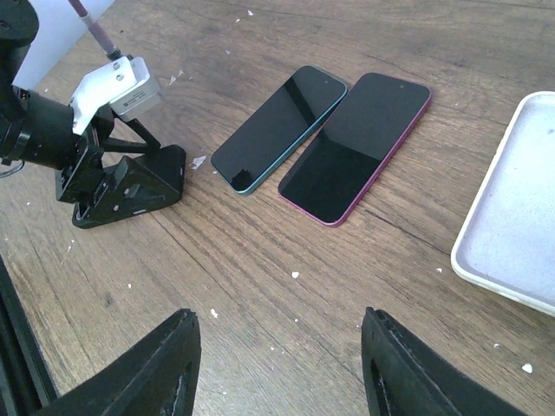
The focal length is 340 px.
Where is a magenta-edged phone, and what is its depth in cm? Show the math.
Pixel: (355, 143)
Opposite edges: (304, 211), (404, 80)
Apparent size = sqrt((404 - 304)^2 + (211 - 80)^2) = 165 px
Real size: about 14.6 cm
Depth = focal length * real size / apparent size = 340 * 14.6 / 165 = 30.1 cm
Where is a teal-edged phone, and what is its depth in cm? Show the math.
Pixel: (277, 126)
Opposite edges: (225, 181), (330, 75)
Apparent size = sqrt((330 - 225)^2 + (181 - 75)^2) = 149 px
Real size: about 14.8 cm
Depth = focal length * real size / apparent size = 340 * 14.8 / 149 = 33.8 cm
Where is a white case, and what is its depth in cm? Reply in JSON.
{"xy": [520, 217], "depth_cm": 22.2}
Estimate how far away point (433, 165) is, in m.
0.264
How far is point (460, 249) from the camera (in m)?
0.224
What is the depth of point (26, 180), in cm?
50.6
